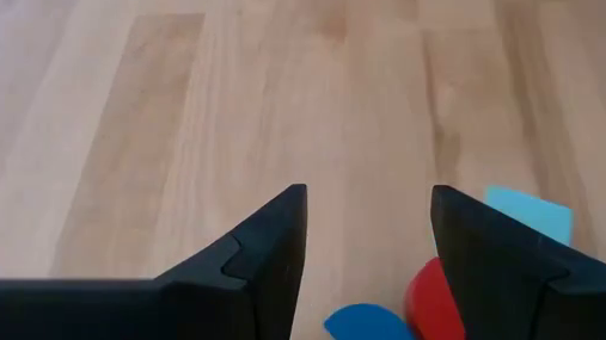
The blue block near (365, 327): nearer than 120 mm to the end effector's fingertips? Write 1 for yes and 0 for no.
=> 1
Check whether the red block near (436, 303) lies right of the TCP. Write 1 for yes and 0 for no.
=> 1
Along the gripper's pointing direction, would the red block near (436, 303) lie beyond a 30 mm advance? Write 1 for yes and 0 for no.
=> 0
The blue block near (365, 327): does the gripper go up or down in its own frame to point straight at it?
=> In the gripper's frame, the vertical direction toward the blue block near (365, 327) is down.
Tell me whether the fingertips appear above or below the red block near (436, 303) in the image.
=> In the image, the fingertips are above the red block near (436, 303).
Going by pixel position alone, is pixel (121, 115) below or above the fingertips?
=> Pixel (121, 115) appears above the fingertips in the picture.
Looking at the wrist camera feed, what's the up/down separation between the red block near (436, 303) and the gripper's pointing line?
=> Measured in the wrist cam image, the red block near (436, 303)'s vertical distance from the end effector's aim line is 48 mm down.
